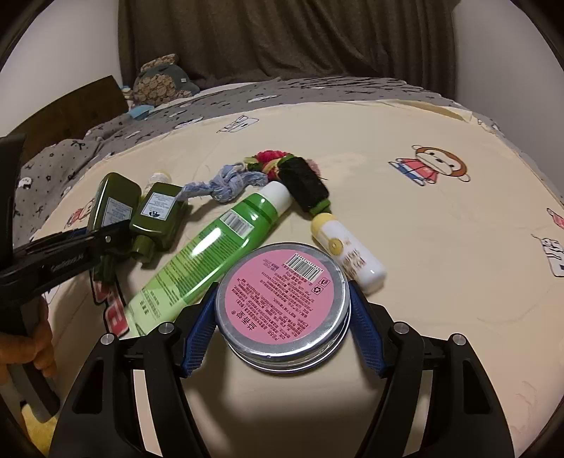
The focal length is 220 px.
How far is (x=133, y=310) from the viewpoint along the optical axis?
0.128m

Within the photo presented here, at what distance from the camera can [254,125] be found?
368mm

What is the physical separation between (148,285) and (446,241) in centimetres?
23.1

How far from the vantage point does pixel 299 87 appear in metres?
0.665

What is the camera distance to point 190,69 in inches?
47.06

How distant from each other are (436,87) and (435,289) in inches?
68.20

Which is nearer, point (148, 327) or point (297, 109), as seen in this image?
point (148, 327)

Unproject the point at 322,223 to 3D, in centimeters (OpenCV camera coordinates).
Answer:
(2.8, -0.5, 14.6)

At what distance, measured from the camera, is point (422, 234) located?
0.142 m

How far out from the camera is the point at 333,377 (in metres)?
0.089

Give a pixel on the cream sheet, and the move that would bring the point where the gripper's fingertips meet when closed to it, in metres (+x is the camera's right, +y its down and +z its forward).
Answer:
(440, 246), offset (0.118, -0.025, 0.001)

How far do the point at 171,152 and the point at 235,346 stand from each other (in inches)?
15.47

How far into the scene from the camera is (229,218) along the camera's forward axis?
0.166 m

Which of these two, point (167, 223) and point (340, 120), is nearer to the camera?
point (167, 223)

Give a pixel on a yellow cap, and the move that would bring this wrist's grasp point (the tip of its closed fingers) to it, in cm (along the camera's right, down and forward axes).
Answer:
(322, 222), offset (2.7, -4.3, 1.7)

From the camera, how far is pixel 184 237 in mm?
181

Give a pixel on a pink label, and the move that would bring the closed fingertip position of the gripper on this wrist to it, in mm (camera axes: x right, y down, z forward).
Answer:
(282, 302), offset (-1, -5, -35)

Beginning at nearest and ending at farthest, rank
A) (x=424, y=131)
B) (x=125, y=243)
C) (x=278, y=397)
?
(x=278, y=397)
(x=125, y=243)
(x=424, y=131)

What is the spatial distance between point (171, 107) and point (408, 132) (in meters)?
1.262

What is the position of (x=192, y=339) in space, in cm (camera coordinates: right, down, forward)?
(-3.4, 4.1, 7.1)
